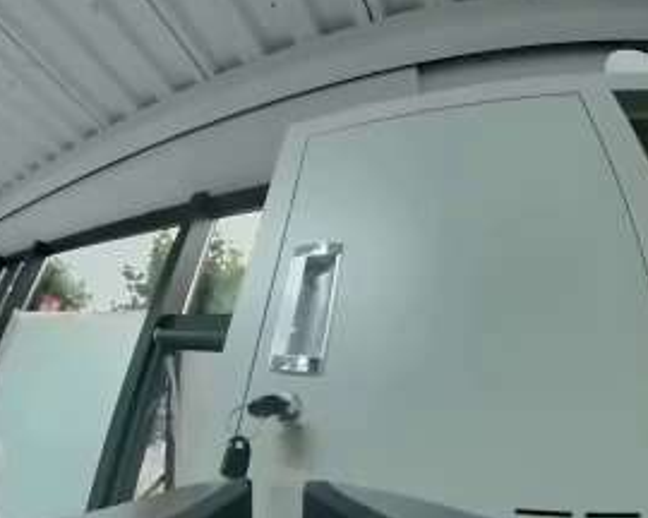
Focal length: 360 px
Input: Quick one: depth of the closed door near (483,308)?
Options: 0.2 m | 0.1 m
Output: 0.2 m
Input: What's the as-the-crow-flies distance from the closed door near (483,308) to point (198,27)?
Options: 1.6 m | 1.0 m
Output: 1.6 m
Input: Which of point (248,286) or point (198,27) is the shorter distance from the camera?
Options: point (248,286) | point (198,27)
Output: point (248,286)
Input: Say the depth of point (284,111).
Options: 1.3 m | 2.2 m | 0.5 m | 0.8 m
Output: 1.3 m
